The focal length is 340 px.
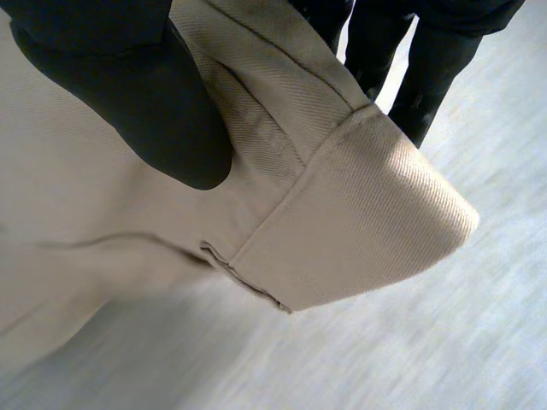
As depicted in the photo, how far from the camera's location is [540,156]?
69.0 cm

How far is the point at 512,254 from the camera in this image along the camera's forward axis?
600 mm

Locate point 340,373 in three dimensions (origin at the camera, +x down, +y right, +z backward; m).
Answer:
(0.250, 0.102, -0.488)

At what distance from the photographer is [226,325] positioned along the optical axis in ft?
1.593

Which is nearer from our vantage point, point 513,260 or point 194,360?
point 194,360

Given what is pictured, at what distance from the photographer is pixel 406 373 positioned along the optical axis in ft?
1.648

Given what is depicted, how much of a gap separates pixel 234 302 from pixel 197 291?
5.8cm

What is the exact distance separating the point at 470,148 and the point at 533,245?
0.213m

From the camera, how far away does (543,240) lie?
62.1 cm

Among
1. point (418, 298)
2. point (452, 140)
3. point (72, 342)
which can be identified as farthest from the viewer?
point (452, 140)

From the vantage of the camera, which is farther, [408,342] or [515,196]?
[515,196]

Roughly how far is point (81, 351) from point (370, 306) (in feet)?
1.376

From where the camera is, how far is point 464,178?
0.640m

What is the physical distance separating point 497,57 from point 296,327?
76.4 cm

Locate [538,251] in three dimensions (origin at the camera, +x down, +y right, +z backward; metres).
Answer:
(0.090, 0.491, -0.611)

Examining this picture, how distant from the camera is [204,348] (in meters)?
0.470

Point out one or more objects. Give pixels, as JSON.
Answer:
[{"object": "shorts", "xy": [350, 222]}]

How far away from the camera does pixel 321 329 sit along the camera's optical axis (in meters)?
0.505
